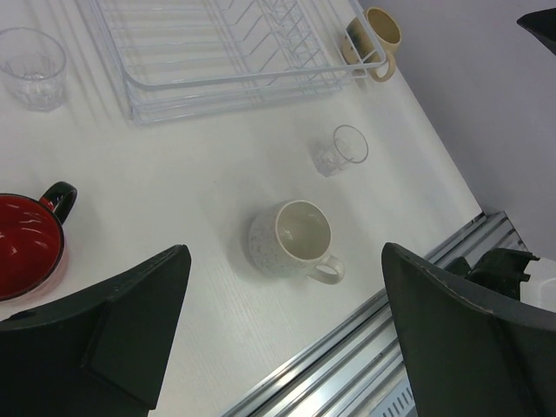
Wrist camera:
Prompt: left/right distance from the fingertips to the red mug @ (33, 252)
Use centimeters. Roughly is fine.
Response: Left by 26cm.

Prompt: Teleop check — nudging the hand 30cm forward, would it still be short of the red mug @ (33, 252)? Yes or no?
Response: No.

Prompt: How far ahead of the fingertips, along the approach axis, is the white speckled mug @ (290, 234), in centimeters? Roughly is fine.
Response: 18cm.

